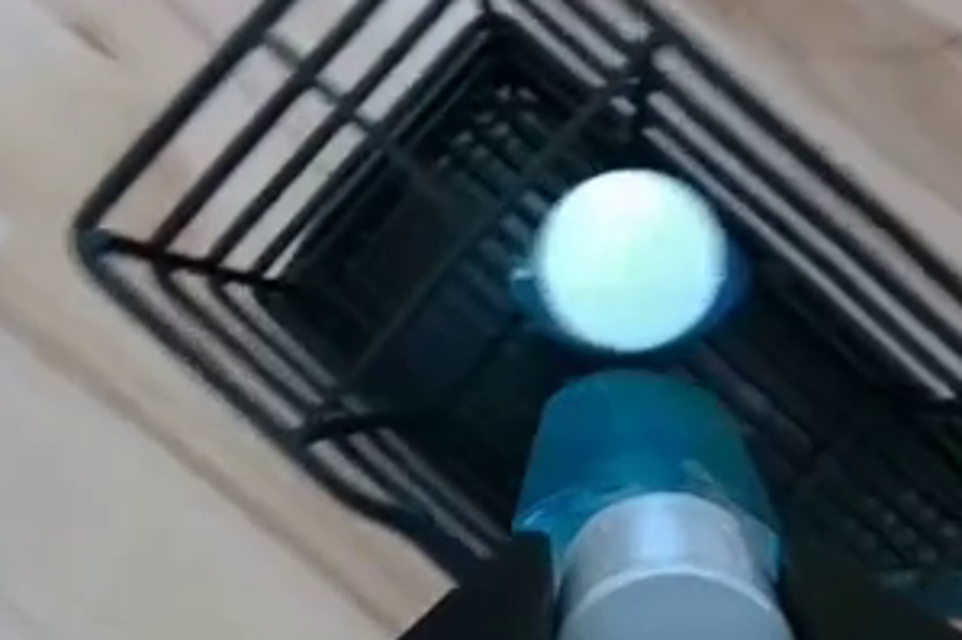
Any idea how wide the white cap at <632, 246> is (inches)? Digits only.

0.9

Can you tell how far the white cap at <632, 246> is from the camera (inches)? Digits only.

5.1

